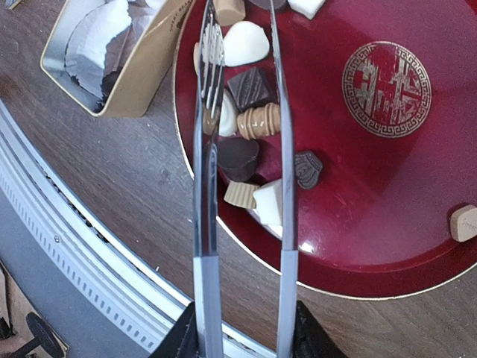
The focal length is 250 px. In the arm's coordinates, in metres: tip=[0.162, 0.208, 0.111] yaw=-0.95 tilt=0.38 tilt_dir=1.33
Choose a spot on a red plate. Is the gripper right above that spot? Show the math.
Red plate: pixel (381, 77)
Where the gripper would land: (246, 312)
Error right in the image ~ 0.076 m
Error up in the image ~ 0.114 m
Image right, in the arm's axes = (cos(yaw), sin(yaw)) = (cos(-0.95), sin(-0.95)) = (0.582, -0.813)
Image up, in the arm's axes = (-sin(yaw), cos(yaw)) = (0.813, 0.582)
Move = error right * image right + error up * image up = 0.076 * (0.582, -0.813) + 0.114 * (0.813, 0.582) = (0.137, 0.005) m
New position = tip + move = (0.162, 0.208) + (0.137, 0.005) = (0.299, 0.213) m
Distance to move = sqrt(0.137**2 + 0.005**2) = 0.137 m
Lined up (within 0.02 m)? 0.137 >= 0.02, so no
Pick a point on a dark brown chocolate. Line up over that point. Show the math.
Dark brown chocolate: pixel (250, 89)
Where the gripper would land: (246, 312)
Error right in the image ~ -0.015 m
Error up in the image ~ 0.103 m
Image right, in the arm's axes = (cos(yaw), sin(yaw)) = (cos(-0.95), sin(-0.95)) = (0.582, -0.813)
Image up, in the arm's axes = (-sin(yaw), cos(yaw)) = (0.813, 0.582)
Move = error right * image right + error up * image up = -0.015 * (0.582, -0.813) + 0.103 * (0.813, 0.582) = (0.075, 0.072) m
New position = tip + move = (0.162, 0.208) + (0.075, 0.072) = (0.237, 0.280) m
Distance to move = sqrt(0.075**2 + 0.072**2) = 0.104 m
Already lined up (within 0.02 m)? 0.104 >= 0.02, so no
